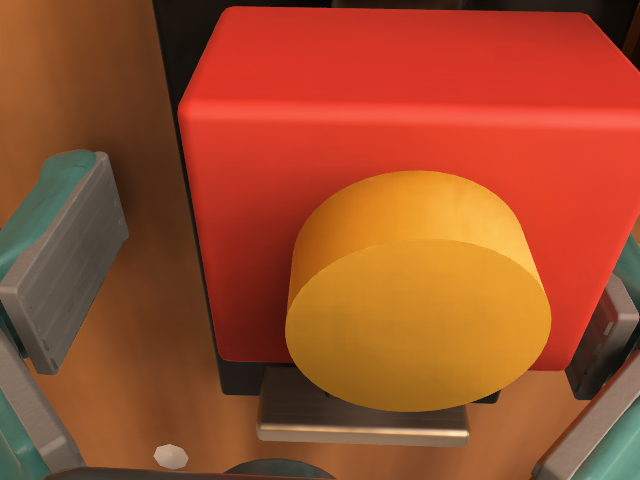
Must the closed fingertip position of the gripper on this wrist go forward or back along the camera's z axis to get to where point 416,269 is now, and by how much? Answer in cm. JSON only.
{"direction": "back", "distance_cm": 7.7}

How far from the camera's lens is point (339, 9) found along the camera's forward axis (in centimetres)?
8.4

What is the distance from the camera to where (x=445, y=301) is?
6.2 cm

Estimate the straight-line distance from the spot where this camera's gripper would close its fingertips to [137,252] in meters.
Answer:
0.057

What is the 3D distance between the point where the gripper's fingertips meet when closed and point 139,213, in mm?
50

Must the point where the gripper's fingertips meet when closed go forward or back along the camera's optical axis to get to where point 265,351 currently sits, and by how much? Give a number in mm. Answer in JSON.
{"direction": "back", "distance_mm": 48}

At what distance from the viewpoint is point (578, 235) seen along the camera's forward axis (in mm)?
71

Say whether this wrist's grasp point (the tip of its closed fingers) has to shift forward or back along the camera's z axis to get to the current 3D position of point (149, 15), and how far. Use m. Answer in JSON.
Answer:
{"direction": "back", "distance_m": 0.020}

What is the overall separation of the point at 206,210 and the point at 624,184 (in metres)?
0.049

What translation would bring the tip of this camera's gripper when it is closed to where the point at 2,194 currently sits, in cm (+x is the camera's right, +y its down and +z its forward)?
(-8.2, -0.2, 1.1)

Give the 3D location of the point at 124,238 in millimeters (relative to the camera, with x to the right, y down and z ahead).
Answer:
(-48, 0, 141)

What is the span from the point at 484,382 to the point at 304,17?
0.055 m

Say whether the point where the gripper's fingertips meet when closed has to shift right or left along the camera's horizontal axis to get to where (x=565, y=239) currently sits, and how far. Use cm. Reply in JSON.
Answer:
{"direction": "right", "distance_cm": 3.0}

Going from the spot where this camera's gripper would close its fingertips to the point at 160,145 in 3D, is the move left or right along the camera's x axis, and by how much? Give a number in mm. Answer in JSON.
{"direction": "left", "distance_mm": 38}

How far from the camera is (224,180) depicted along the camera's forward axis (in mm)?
68

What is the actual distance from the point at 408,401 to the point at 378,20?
52mm

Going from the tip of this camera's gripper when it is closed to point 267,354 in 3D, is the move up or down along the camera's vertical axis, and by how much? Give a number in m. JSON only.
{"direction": "down", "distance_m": 0.027}

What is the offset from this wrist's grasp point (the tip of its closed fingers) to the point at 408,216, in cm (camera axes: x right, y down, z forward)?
(0.8, 0.7, -7.7)

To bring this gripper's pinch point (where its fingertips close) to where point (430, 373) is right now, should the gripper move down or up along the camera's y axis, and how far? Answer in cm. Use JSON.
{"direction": "down", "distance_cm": 2.6}

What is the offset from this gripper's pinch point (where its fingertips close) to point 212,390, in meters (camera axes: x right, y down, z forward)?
(-0.038, 0.061, 0.063)
